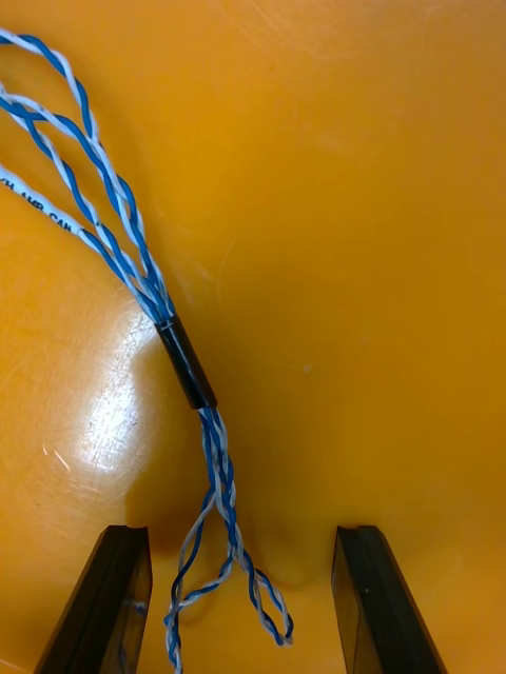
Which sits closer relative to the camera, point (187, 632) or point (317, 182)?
point (317, 182)

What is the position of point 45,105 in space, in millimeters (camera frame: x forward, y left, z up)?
(73, 35, 41)

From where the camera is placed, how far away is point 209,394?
0.09m

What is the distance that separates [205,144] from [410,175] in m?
0.04

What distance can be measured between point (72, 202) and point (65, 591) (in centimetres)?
10.6

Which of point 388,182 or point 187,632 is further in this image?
point 187,632

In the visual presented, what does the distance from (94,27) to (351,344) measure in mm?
72

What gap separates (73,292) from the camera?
85 mm

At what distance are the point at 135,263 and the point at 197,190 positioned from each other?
18mm

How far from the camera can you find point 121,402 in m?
0.09

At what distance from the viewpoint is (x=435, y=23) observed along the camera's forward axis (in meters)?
0.06

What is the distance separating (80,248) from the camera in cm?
8.1

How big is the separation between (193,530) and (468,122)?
103 mm

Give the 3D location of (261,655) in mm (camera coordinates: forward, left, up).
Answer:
(116, -5, -90)

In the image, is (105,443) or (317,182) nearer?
(317,182)

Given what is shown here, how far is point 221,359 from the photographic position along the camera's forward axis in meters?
0.09

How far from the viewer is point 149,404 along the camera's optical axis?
0.301ft

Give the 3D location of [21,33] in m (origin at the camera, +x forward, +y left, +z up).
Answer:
(0.070, 0.038, 0.051)

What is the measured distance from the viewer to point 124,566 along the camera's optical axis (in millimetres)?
90

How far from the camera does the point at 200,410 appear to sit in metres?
0.09

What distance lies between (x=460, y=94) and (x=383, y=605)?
93 mm
